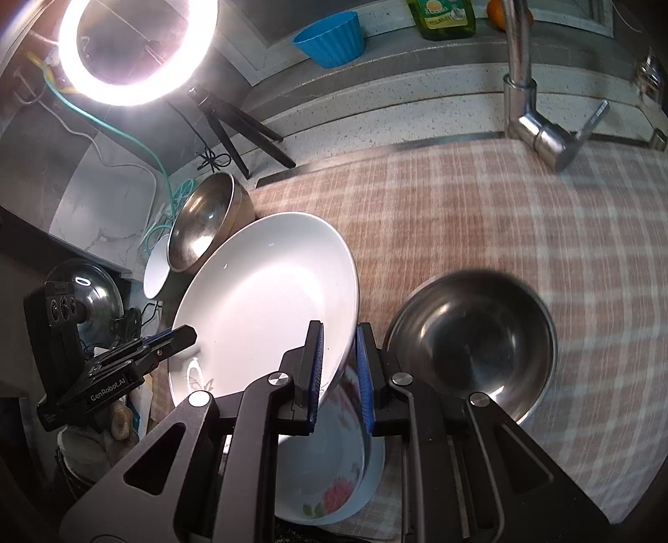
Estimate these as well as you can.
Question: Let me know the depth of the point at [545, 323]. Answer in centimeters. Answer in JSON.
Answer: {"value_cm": 10.9}

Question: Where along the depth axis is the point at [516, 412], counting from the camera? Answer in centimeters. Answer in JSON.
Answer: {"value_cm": 10.7}

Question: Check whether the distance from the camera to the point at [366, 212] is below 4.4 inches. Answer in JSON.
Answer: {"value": false}

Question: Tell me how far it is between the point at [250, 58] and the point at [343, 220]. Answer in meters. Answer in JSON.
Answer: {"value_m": 0.428}

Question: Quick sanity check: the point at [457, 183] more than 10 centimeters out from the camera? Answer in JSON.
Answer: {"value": true}

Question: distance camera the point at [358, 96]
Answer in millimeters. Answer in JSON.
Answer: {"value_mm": 339}

